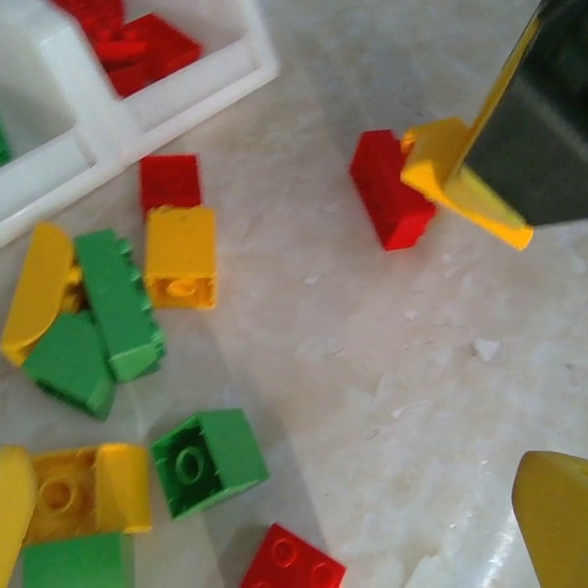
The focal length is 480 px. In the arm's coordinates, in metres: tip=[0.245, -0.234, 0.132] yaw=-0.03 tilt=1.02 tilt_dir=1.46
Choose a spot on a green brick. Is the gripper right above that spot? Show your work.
Green brick: at (208, 459)
Where the gripper would land: (234, 538)
Gap right in the image ≈ -0.013 m
Gap up in the image ≈ 0.026 m
Image right, in the arm's axes = (cos(yaw), sin(yaw)) = (cos(-0.03), sin(-0.03)) = (1.000, -0.030)
Image up, in the arm's axes = (-sin(yaw), cos(yaw)) = (0.030, 1.000)
Move = gap right × image right + gap up × image up = -0.013 × (1.000, -0.030) + 0.026 × (0.030, 1.000) = (-0.012, 0.026) m
Goal = tip + move = (0.245, -0.234) + (-0.012, 0.026) = (0.233, -0.208) m
Distance to move = √((-0.012)² + 0.026²) = 0.029 m
Lined up (within 0.02 m)? 0.029 ≥ 0.02, so no
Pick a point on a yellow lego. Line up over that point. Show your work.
Yellow lego: at (181, 278)
Where the gripper would land: (234, 538)
Gap right in the image ≈ -0.031 m
Gap up in the image ≈ 0.106 m
Image right, in the arm's axes = (cos(yaw), sin(yaw)) = (cos(-0.03), sin(-0.03)) = (1.000, -0.030)
Image up, in the arm's axes = (-sin(yaw), cos(yaw)) = (0.030, 1.000)
Move = gap right × image right + gap up × image up = -0.031 × (1.000, -0.030) + 0.106 × (0.030, 1.000) = (-0.028, 0.107) m
Goal = tip + move = (0.245, -0.234) + (-0.028, 0.107) = (0.217, -0.127) m
Distance to move = √((-0.028)² + 0.107²) = 0.111 m
Lined up to begin with (within 0.02 m)? 0.111 ≥ 0.02, so no
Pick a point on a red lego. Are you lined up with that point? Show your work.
Red lego: at (402, 213)
Where the gripper would land: (234, 538)
Gap right in the image ≈ 0.078 m
Gap up in the image ≈ 0.150 m
Image right, in the arm's axes = (cos(yaw), sin(yaw)) = (cos(-0.03), sin(-0.03)) = (1.000, -0.030)
Image up, in the arm's axes = (-sin(yaw), cos(yaw)) = (0.030, 1.000)
Move = gap right × image right + gap up × image up = 0.078 × (1.000, -0.030) + 0.150 × (0.030, 1.000) = (0.083, 0.148) m
Goal = tip + move = (0.245, -0.234) + (0.083, 0.148) = (0.328, -0.086) m
Distance to move = √(0.083² + 0.148²) = 0.170 m
Lined up (within 0.02 m)? 0.170 ≥ 0.02, so no
